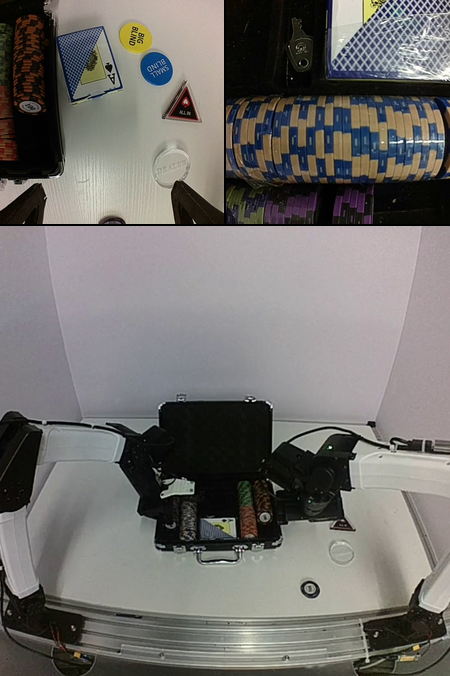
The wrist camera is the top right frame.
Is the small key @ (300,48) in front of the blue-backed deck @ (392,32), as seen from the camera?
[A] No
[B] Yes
A
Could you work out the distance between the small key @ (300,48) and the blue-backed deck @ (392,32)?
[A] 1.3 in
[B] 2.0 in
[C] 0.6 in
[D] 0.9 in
B
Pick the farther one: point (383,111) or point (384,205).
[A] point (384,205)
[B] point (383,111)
A
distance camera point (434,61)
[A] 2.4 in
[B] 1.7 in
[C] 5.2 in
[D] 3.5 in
D
